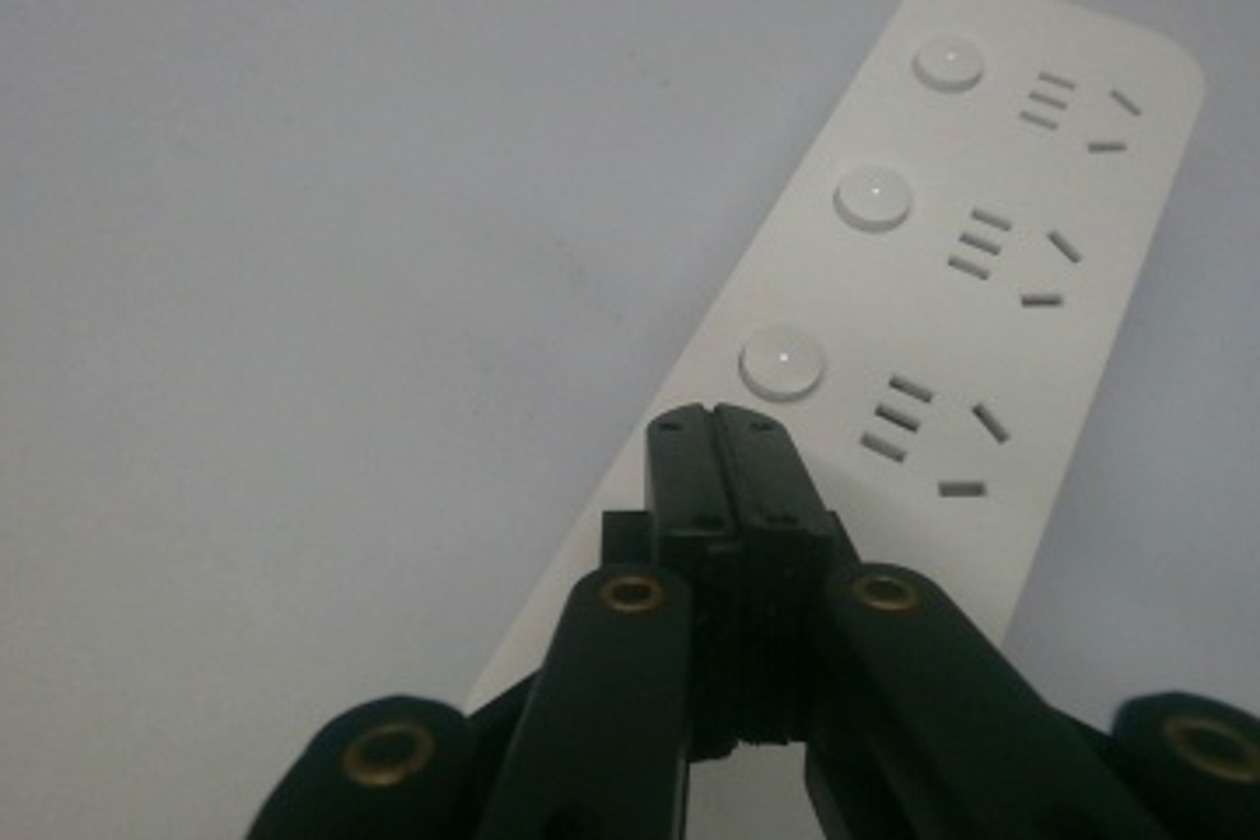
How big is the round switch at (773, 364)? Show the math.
Real size ≈ 1.6 cm
Opposite edges: (740, 364), (824, 364)
Size in pixels = 824 - 740 = 84 px
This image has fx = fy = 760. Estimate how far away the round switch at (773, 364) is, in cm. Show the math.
Depth = focal length × real size / size in pixels = 760 × 1.6 / 84 = 14.5 cm
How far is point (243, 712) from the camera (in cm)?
14.9
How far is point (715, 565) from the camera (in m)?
0.075
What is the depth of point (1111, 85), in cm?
17.0
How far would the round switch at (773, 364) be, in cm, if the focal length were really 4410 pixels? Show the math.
Depth = focal length × real size / size in pixels = 4410 × 1.6 / 84 = 84.0 cm
